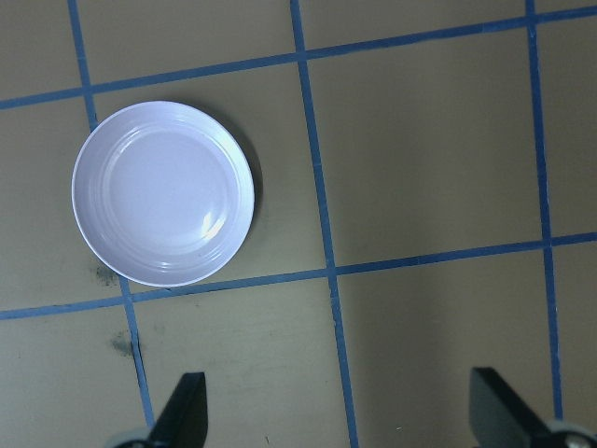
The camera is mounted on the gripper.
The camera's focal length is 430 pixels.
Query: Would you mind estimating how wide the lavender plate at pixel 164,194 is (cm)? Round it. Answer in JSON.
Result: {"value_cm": 20}
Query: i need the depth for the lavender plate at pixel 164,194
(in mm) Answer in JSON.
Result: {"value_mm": 488}
